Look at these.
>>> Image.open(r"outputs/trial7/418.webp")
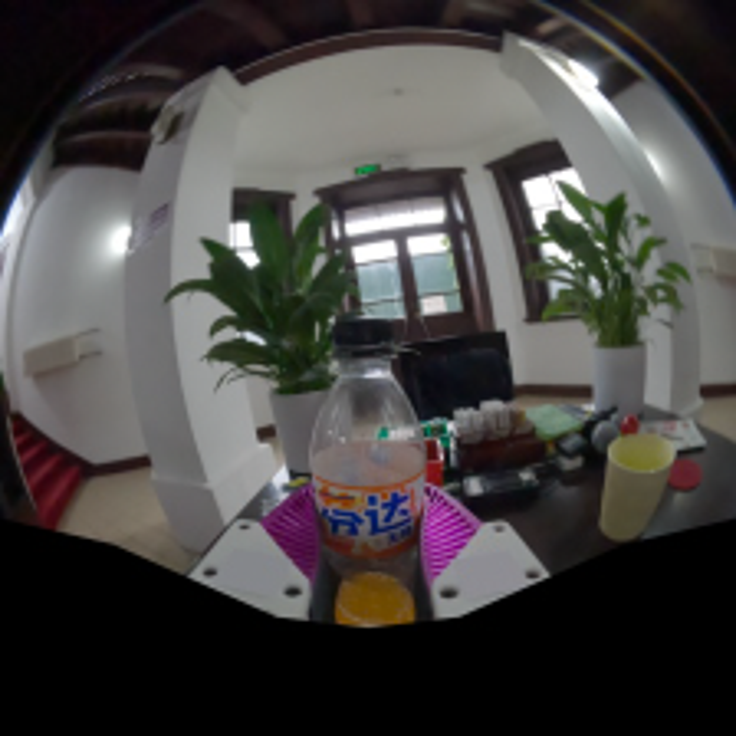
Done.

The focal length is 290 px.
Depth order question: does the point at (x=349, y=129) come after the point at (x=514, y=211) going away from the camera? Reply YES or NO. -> NO
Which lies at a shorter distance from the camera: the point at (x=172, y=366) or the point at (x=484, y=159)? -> The point at (x=172, y=366)
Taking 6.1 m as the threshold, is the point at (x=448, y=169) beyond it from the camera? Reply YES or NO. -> NO
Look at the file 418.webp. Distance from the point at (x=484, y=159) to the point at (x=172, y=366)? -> Approx. 4.67 m
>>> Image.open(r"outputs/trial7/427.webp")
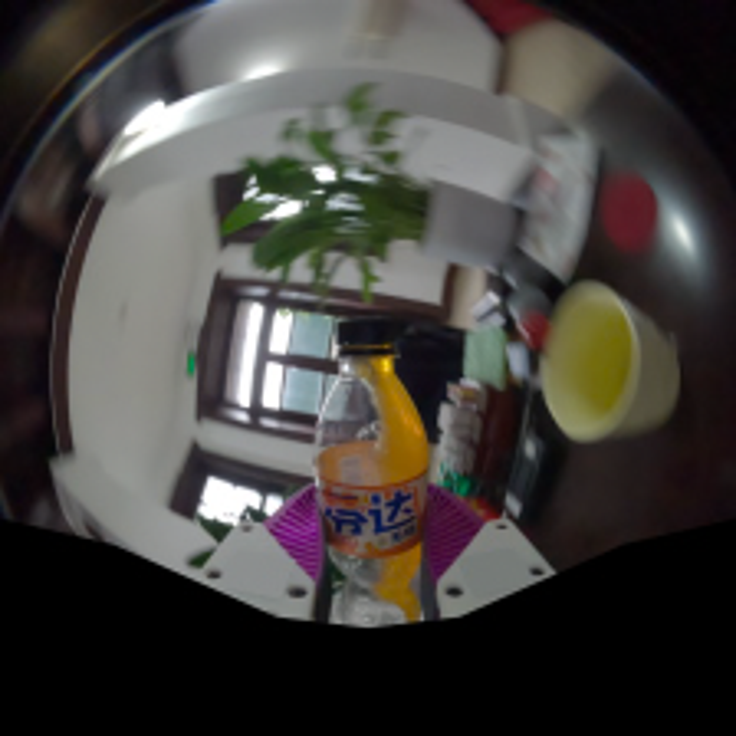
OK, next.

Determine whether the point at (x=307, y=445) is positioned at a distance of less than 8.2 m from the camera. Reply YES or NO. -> YES
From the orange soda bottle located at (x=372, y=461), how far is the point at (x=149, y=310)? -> Approx. 3.69 m
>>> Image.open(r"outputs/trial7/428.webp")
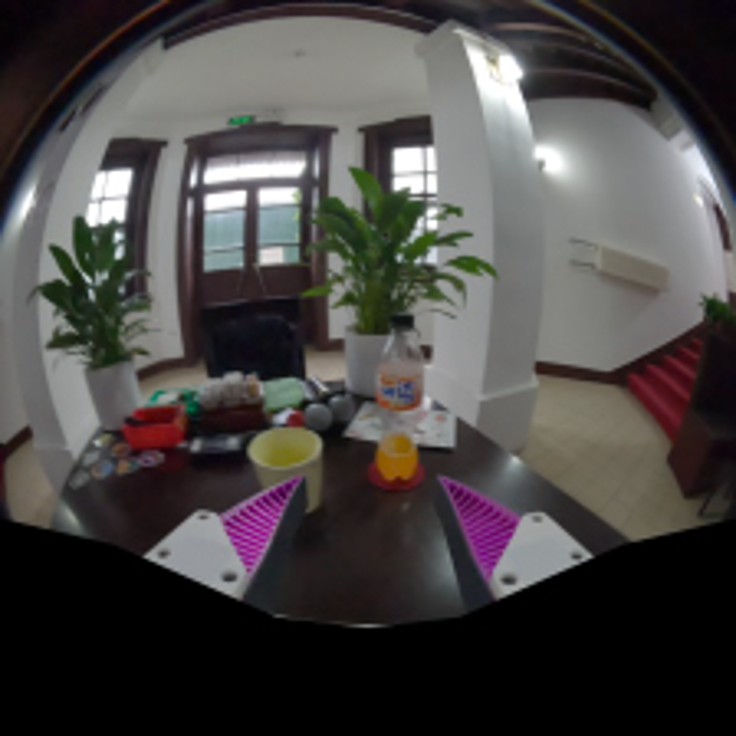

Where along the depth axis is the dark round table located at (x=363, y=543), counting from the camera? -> Approx. 0.34 m
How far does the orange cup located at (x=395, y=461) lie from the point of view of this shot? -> Approx. 0.44 m
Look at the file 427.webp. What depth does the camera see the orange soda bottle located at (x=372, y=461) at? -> Approx. 0.10 m
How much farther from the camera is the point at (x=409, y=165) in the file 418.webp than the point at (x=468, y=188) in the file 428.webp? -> 2.26 m
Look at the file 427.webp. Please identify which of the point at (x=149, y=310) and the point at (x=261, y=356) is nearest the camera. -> The point at (x=149, y=310)
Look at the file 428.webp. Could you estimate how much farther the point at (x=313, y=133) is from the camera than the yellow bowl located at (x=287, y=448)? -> Approx. 2.54 m
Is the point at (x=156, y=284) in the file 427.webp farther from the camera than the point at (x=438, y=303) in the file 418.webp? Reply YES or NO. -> NO
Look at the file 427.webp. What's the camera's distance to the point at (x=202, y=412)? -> Approx. 3.66 m
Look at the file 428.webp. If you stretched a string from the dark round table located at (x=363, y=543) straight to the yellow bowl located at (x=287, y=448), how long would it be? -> Approx. 0.19 m
